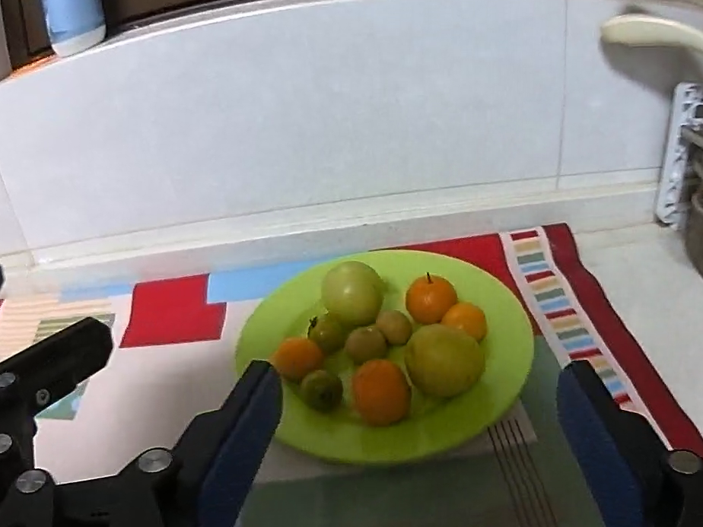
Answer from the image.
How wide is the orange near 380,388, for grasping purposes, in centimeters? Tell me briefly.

From the image, the width of the orange near 380,388 is estimated at 3.6 centimeters.

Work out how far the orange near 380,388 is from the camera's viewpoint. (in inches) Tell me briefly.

The depth of the orange near 380,388 is 10.8 inches.

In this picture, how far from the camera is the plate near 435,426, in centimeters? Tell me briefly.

Looking through the camera, the plate near 435,426 is about 27.5 centimeters away.

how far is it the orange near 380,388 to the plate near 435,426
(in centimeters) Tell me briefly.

The distance of the orange near 380,388 from the plate near 435,426 is about 4.2 centimeters.

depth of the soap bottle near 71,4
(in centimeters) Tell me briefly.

Looking through the camera, the soap bottle near 71,4 is about 29.9 centimeters away.

